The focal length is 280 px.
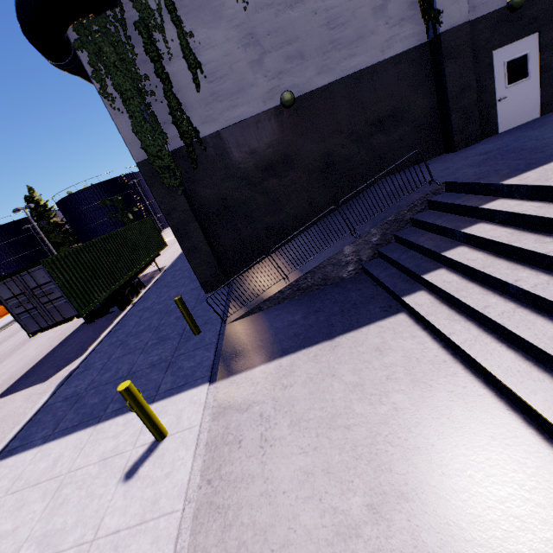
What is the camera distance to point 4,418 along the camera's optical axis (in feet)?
26.5

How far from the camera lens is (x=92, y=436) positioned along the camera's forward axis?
213 inches

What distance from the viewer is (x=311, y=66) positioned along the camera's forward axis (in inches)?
342

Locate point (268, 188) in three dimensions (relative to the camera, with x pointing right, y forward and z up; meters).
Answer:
(-0.29, 9.84, 3.12)

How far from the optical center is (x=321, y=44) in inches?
335

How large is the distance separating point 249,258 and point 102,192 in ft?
174

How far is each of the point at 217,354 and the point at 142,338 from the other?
3.87 metres

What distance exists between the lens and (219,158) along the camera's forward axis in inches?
369

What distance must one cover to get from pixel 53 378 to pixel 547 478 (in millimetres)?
12361

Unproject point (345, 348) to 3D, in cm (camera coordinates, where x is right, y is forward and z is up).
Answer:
(125, 502, -131)

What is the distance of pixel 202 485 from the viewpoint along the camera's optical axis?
3.69 metres

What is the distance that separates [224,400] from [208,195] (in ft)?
23.4

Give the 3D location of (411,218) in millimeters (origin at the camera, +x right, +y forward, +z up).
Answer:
(3391, 6934, 1463)

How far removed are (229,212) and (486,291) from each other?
7.99m

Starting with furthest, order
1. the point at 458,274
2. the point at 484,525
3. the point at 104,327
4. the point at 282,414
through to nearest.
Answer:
the point at 104,327 → the point at 458,274 → the point at 282,414 → the point at 484,525

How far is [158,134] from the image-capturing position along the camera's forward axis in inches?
330

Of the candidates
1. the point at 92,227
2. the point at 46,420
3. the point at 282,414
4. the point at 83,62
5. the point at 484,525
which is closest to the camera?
the point at 484,525

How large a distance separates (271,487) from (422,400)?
7.15 ft

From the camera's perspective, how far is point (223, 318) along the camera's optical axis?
26.6ft

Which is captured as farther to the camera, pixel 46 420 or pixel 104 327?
pixel 104 327

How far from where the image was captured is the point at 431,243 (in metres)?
5.85

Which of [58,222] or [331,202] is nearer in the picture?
[331,202]

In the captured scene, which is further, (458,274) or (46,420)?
(46,420)
